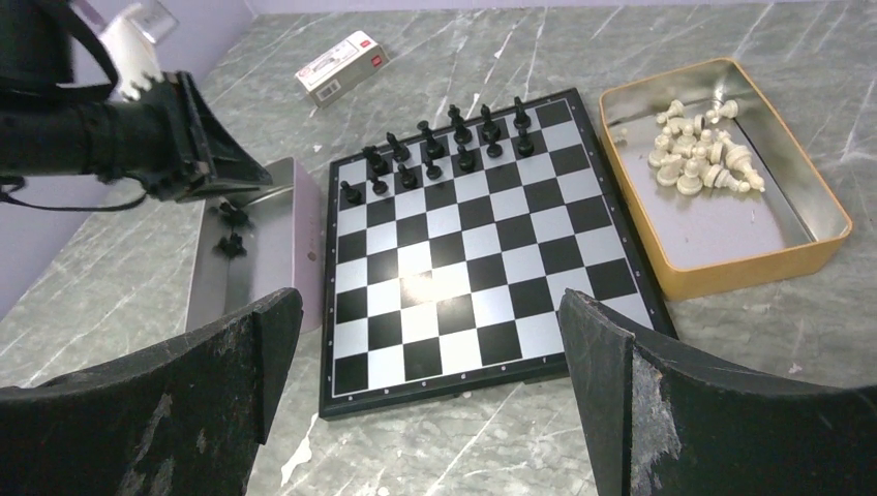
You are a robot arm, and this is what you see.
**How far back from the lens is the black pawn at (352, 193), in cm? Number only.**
46.9

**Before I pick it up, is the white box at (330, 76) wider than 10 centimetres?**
no

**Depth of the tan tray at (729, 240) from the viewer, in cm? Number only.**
35.1

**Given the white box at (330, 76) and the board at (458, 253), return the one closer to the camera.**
board

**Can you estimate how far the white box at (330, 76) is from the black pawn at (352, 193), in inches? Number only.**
8.0

